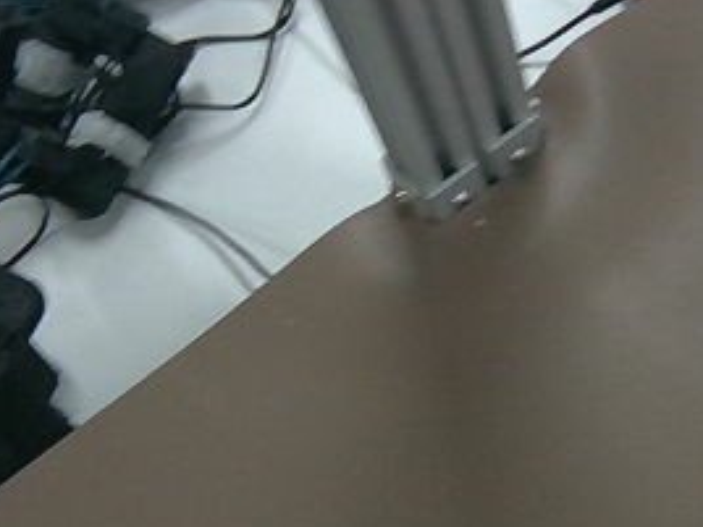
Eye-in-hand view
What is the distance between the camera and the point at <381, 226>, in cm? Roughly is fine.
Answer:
54 cm.
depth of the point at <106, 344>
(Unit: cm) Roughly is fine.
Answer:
67 cm.
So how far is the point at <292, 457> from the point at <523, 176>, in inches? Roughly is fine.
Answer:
6 in.
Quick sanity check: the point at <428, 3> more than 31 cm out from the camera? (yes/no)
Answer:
Yes.
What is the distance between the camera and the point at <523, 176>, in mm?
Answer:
528 mm.
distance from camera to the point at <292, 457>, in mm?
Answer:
495 mm.
